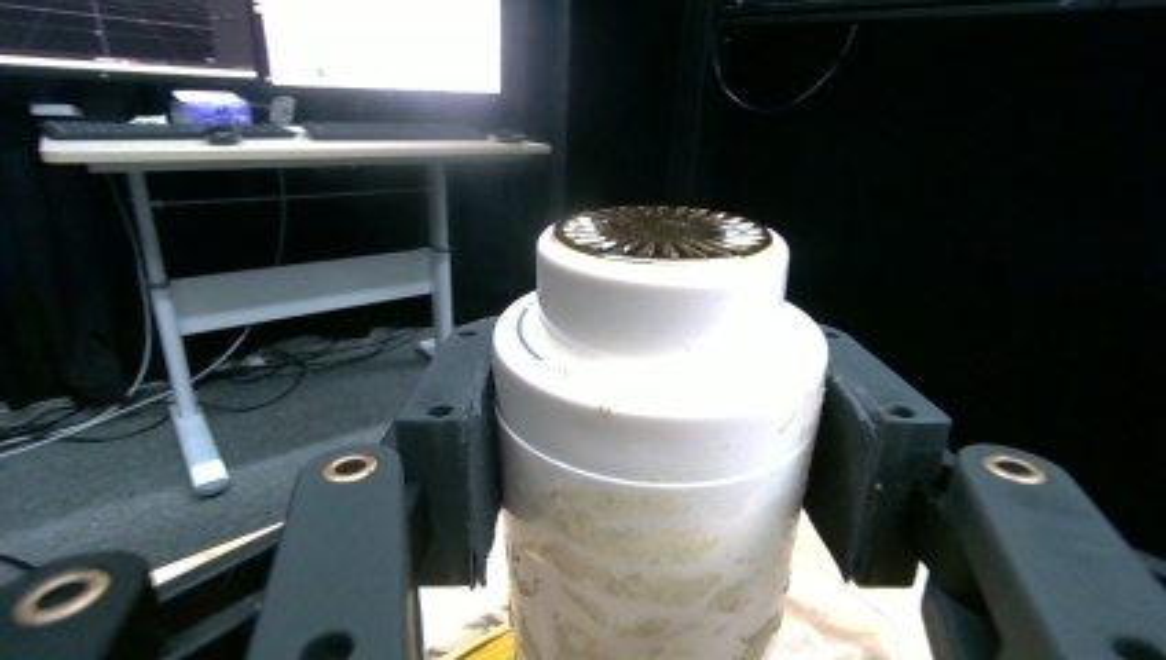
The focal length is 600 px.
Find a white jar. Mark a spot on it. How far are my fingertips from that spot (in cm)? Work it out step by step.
Where the fingertips would meet: at (634, 370), depth ≈ 11.4 cm
White jar: at (661, 356), depth ≈ 7.1 cm
Forward = object depth - fingertip depth = 7.1 - 11.4 = -4.3 cm
Right of the fingertips ≈ 0.0 cm
Down from the fingertips ≈ -0.4 cm
Straight-line distance = sqrt(forward^2 + right^2 + down^2) = sqrt((-4.3)^2 + 0.0^2 + (-0.4)^2) = 4.3 cm
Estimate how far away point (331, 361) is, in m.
2.066
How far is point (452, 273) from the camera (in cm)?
209.9
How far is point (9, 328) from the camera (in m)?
1.543
